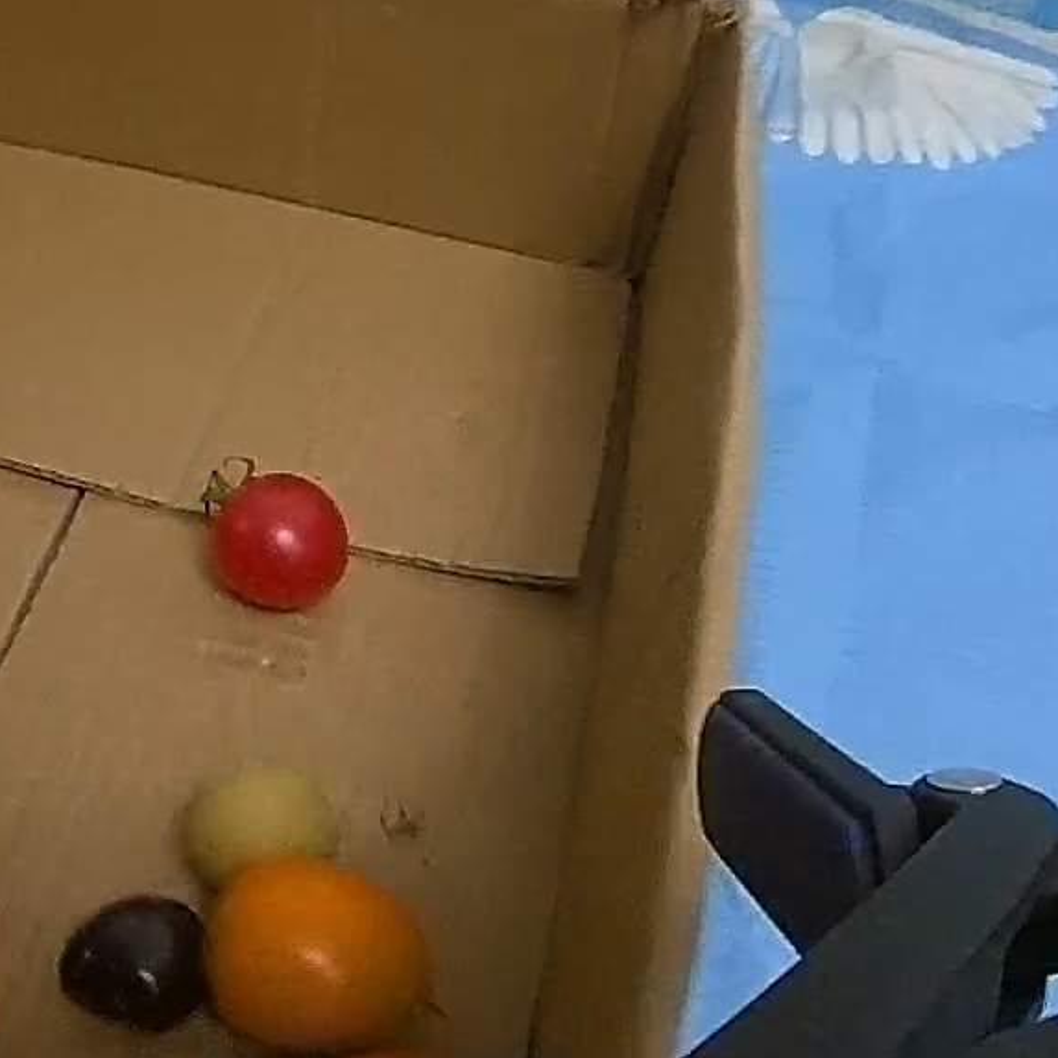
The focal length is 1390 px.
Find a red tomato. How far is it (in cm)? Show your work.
Position in the image: (279, 538)
Edge pixels: (280, 473), (280, 610)
Apparent size = 610 - 473 = 137 px
True size ≈ 3.2 cm
Depth = focal length × true size / apparent size = 1390 × 3.2 / 137 = 32.5 cm
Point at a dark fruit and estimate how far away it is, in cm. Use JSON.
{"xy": [135, 962], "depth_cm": 23.4}
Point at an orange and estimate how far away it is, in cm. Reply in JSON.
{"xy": [311, 953], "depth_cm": 22.4}
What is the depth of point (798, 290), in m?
0.465
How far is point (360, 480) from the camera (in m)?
0.356
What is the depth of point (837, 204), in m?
0.501
